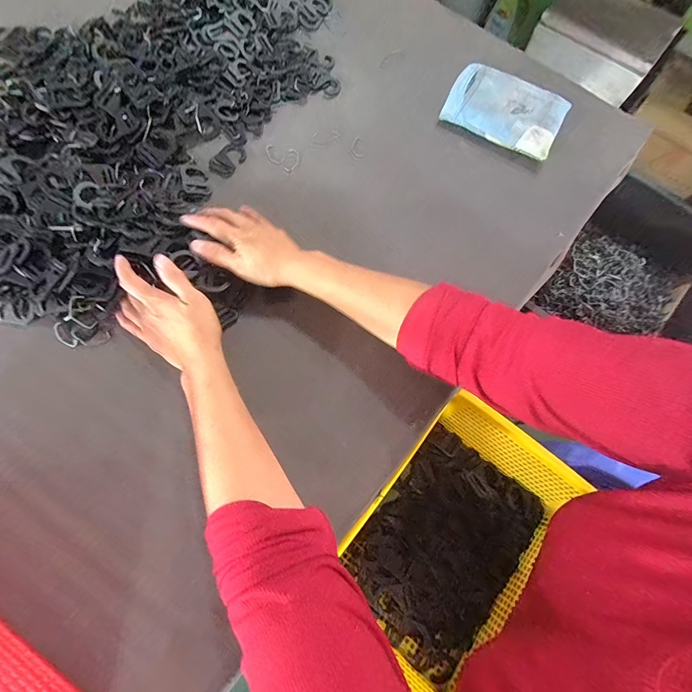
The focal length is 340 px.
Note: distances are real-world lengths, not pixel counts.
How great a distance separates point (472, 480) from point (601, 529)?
0.826 feet

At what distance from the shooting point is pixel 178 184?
433mm

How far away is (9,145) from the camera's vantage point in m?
0.418

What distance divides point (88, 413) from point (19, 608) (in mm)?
176

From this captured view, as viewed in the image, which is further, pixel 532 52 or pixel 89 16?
pixel 532 52

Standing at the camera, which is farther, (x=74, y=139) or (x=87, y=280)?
(x=74, y=139)

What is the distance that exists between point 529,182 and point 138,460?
0.624 meters

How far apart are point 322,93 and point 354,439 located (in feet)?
1.653

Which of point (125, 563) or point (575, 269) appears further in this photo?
point (575, 269)

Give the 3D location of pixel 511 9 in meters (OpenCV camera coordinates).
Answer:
(0.634, -1.292, 1.290)

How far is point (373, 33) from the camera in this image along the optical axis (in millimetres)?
552

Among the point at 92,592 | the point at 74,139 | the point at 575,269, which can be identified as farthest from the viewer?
the point at 575,269

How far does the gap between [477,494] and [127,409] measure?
0.438 metres

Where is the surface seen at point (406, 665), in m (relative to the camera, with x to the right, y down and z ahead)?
(0.071, 0.370, 0.389)

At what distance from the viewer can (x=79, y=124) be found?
1.408 ft

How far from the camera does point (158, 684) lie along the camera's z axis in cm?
28.9

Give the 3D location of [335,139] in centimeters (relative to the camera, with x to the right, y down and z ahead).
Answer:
(-1.6, -30.0, 48.7)

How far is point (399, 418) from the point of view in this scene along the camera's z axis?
368mm

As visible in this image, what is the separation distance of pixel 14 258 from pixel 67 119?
0.200 meters

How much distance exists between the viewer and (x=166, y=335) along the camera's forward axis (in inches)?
13.23

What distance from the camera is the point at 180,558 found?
323 millimetres

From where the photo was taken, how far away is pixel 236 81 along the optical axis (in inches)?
19.30

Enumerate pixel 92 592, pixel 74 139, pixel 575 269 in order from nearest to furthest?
pixel 92 592 → pixel 74 139 → pixel 575 269
